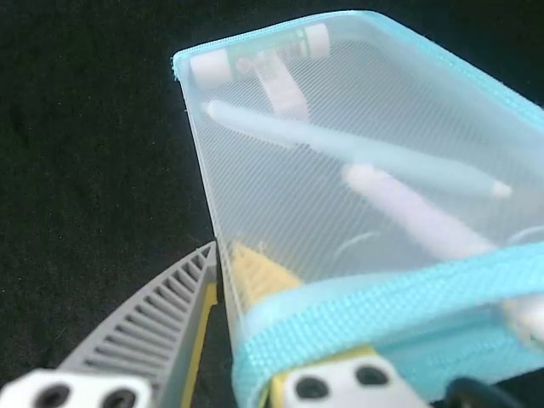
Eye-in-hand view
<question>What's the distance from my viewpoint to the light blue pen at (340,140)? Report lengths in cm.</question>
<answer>19.8</answer>
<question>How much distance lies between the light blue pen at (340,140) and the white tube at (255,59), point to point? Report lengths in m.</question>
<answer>0.076</answer>
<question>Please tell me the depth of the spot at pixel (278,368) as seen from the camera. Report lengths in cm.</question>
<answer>7.6</answer>
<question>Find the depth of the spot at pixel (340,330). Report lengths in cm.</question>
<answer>8.2</answer>
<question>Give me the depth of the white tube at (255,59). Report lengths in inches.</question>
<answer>9.0</answer>
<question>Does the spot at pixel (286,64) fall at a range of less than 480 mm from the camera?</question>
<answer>Yes</answer>
